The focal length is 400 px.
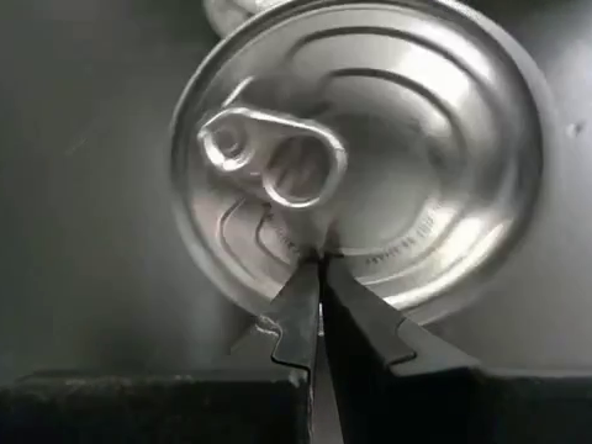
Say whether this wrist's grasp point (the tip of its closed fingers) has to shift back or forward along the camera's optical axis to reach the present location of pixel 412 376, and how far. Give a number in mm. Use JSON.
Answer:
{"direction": "back", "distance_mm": 55}

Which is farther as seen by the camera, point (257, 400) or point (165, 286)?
point (165, 286)

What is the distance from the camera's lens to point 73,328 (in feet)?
0.376

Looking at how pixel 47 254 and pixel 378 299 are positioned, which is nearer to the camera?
pixel 378 299

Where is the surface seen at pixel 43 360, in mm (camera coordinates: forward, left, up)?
(113, 72, -40)

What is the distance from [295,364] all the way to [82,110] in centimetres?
11.0

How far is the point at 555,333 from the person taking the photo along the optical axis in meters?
0.129

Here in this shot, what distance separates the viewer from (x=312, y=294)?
8.7 cm

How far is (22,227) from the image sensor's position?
0.387ft

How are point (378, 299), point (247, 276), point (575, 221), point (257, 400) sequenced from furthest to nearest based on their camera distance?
point (575, 221) → point (247, 276) → point (378, 299) → point (257, 400)

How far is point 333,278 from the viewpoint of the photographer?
0.317 feet

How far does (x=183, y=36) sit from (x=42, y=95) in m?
0.049

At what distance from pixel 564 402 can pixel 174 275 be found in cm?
10.3

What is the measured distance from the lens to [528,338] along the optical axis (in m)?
0.128

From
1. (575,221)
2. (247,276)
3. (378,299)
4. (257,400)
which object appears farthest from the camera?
(575,221)

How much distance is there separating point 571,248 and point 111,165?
0.151m

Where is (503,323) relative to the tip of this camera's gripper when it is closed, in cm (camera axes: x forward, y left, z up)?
(1.8, -5.7, -1.5)

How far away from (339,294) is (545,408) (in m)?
0.053

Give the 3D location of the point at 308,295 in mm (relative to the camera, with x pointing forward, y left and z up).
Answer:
(86, -3, -16)

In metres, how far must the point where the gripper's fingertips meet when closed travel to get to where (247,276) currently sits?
0.023

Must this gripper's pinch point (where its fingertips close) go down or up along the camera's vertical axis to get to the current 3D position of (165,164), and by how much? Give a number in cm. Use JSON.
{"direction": "up", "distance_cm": 3.5}

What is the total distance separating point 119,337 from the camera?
0.380 feet

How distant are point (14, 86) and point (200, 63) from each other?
0.059 metres

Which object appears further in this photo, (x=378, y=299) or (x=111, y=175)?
(x=111, y=175)

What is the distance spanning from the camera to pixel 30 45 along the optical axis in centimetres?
12.7

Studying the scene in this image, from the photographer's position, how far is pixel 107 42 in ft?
0.425

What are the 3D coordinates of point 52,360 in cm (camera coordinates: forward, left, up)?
(11.3, 7.0, -4.0)
